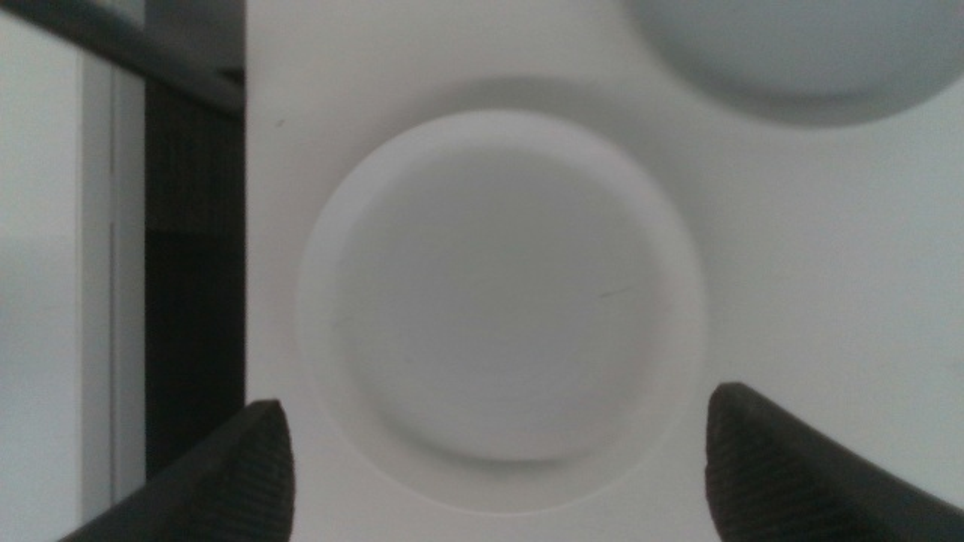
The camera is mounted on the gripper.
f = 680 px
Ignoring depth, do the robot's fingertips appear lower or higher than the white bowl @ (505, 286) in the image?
lower
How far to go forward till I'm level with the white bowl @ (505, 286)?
20.7 cm
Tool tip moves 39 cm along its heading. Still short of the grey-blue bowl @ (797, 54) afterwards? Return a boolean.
false
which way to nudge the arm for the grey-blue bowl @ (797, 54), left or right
right
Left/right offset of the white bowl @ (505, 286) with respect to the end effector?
0.8 cm right
